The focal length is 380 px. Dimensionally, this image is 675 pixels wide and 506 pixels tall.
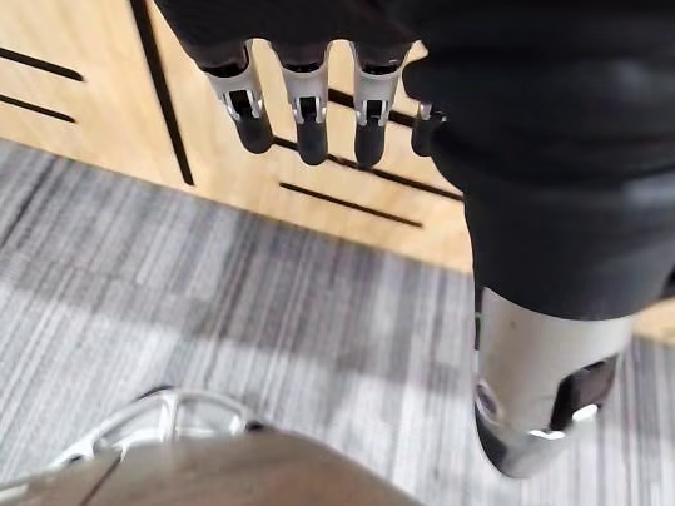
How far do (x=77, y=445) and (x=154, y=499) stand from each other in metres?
0.452

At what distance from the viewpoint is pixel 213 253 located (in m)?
0.657

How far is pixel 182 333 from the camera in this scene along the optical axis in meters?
0.607

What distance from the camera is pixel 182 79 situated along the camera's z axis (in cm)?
37.7

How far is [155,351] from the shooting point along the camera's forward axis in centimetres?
59.1

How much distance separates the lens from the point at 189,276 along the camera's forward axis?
638 mm

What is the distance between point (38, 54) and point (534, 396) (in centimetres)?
51.2

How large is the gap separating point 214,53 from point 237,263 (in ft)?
1.896

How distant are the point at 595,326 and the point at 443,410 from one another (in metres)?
0.651

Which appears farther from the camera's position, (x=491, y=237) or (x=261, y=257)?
(x=261, y=257)

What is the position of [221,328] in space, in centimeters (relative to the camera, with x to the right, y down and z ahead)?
(-18.8, 12.3, 62.0)

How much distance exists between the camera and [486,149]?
0.065 m

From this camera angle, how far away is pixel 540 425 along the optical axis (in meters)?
0.090

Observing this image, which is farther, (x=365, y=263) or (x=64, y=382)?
(x=365, y=263)

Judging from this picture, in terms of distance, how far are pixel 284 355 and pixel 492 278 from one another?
1.916 feet

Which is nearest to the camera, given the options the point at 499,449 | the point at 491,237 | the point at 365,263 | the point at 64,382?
the point at 491,237

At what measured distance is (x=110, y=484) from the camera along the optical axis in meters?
0.244

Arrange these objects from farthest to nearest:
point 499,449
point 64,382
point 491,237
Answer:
1. point 64,382
2. point 499,449
3. point 491,237

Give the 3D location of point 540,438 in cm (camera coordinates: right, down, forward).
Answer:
(5.1, 4.6, 9.3)

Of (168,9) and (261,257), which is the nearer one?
(168,9)

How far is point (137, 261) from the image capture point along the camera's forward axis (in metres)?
0.629

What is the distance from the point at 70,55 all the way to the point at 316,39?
414 mm

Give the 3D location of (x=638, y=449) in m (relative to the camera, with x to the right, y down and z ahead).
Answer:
(0.582, 0.379, 0.713)
